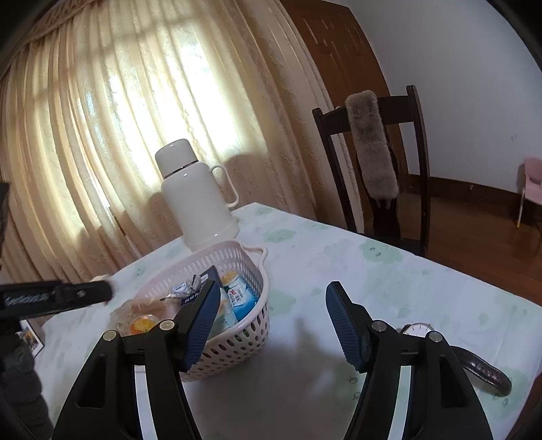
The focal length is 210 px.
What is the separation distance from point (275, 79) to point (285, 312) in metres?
1.209

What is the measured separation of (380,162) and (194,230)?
565 mm

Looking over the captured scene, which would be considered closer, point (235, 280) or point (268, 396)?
point (268, 396)

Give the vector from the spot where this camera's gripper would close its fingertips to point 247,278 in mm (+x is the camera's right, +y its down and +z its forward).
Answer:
(-29, 19, 102)

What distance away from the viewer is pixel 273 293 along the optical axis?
24.6cm

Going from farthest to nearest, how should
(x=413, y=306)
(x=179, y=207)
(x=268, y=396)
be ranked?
(x=179, y=207)
(x=413, y=306)
(x=268, y=396)

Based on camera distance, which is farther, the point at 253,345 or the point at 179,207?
the point at 179,207

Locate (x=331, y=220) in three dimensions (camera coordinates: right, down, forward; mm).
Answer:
(365, -56, 1260)

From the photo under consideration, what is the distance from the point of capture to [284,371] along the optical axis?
0.483 ft

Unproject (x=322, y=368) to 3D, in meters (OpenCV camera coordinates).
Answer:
(0.040, 0.112, 0.138)

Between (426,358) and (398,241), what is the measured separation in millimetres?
744

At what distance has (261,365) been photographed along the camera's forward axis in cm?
16.0

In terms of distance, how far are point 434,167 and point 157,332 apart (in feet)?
7.400

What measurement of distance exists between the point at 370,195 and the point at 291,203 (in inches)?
22.22

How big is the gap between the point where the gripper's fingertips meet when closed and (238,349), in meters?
0.062

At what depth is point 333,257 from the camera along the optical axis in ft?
0.873

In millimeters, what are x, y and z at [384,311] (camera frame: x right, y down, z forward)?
(103, 76, 161)

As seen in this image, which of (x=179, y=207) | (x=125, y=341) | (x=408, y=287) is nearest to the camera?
(x=125, y=341)

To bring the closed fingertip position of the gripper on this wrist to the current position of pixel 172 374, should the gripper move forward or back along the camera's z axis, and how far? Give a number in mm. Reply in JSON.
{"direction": "back", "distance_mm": 81}

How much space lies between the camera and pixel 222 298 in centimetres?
16.6

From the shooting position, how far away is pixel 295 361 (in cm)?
15.3

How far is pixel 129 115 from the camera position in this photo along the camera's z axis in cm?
68.9

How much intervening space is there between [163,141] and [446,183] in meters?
2.268

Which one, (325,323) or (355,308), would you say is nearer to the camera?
(355,308)

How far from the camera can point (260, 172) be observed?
1.063m

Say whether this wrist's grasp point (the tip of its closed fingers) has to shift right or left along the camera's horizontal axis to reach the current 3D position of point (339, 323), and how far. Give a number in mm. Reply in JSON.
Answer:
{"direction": "right", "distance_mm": 32}

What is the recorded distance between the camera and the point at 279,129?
1003 millimetres
